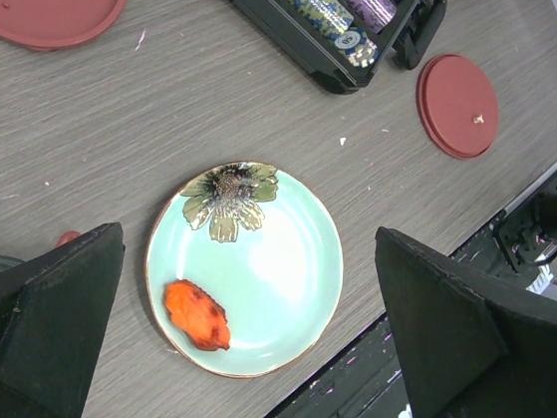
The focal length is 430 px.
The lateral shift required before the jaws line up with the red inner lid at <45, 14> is 18.0 centimeters left.
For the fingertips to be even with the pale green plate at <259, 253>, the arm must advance 13.6 centimeters.
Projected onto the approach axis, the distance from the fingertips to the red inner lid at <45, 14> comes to 26.9 centimeters.
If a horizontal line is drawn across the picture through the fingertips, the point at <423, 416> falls below it.
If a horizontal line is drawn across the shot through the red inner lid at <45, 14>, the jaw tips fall below it.
